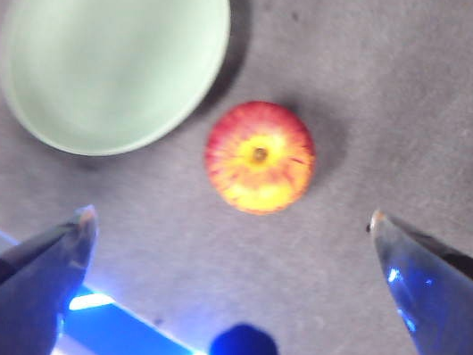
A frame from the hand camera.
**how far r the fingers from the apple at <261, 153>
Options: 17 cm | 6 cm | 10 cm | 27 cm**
10 cm

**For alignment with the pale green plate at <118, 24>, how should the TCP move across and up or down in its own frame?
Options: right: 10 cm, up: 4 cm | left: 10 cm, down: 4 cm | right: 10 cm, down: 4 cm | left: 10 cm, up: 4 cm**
left: 10 cm, up: 4 cm

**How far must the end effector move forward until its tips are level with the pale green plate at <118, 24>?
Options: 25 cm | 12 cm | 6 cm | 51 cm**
25 cm

